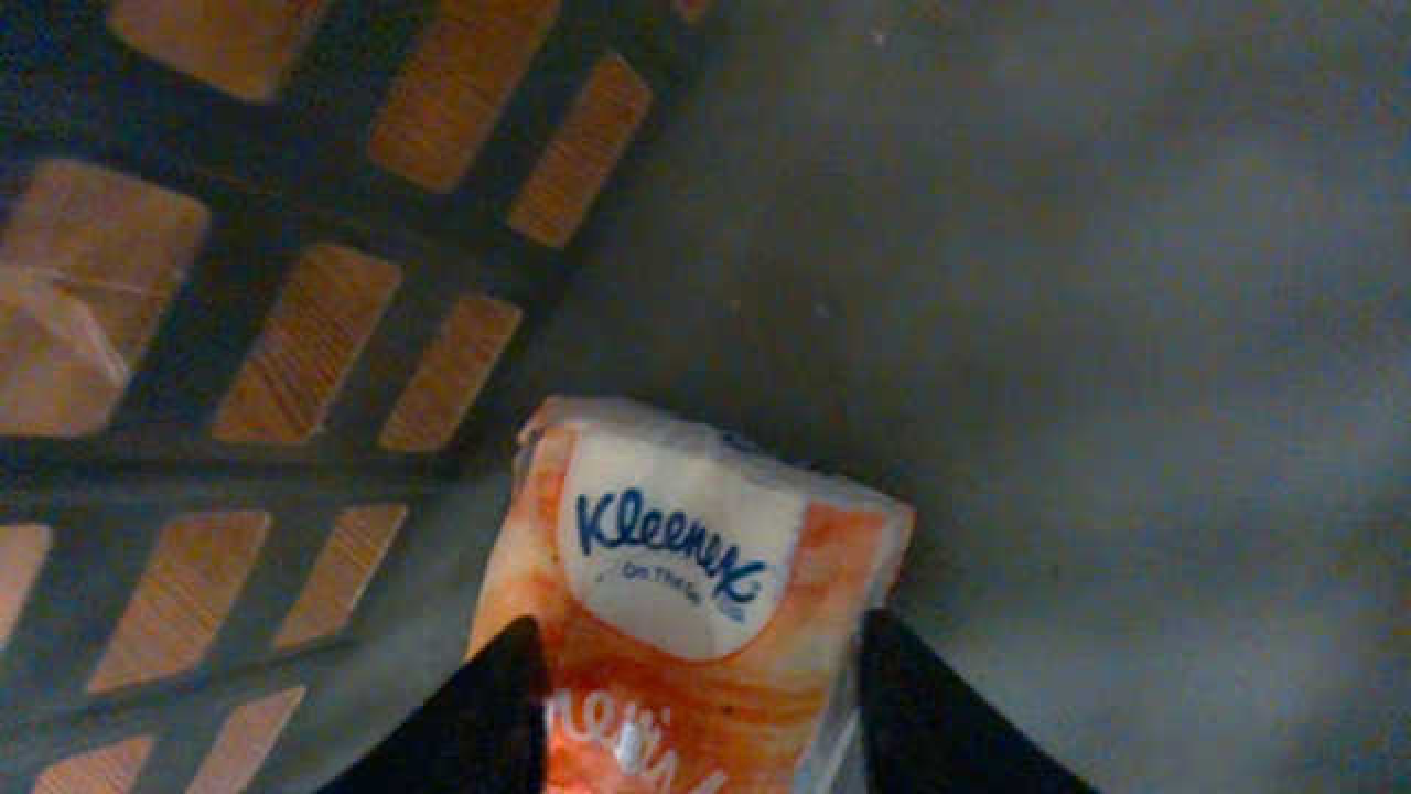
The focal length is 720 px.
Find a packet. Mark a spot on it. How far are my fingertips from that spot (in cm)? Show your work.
Where the fingertips would meet: at (702, 652), depth ≈ 9.5 cm
Packet: at (697, 561), depth ≈ 8.5 cm
Ahead = object depth − fingertip depth = 8.5 − 9.5 = -1.0 cm
Right of the fingertips ≈ 0.0 cm
Down from the fingertips ≈ -1.4 cm
Straight-line distance = √(ahead² + right² + down²) = √((-1.0)² + 0.0² + (-1.4)²) = 1.7 cm
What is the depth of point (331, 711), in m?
0.126
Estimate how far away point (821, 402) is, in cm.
11.0
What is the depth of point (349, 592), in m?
0.114
